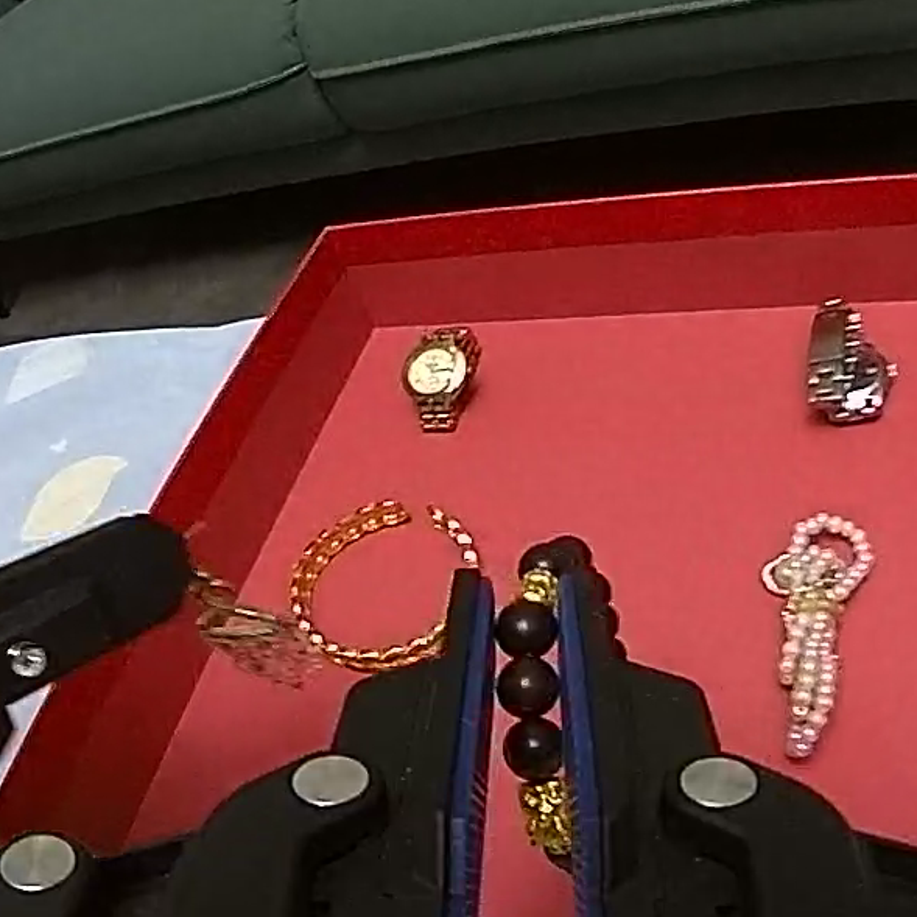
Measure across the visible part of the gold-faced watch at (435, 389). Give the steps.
Actual span ~ 3.5 cm
Edges: (426, 430), (449, 327)
Apparent span = sqrt((449 - 426)**2 + (430 - 327)**2) = 106 px
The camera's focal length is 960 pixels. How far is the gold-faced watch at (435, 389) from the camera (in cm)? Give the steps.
Depth = focal length * actual span / apparent span = 960 * 3.5 / 106 = 31.7 cm
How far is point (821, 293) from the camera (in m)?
0.303
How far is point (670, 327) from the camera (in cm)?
32.0
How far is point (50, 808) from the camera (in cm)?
20.2
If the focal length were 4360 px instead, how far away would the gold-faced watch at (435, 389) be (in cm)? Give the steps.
Depth = focal length * actual span / apparent span = 4360 * 3.5 / 106 = 144.0 cm
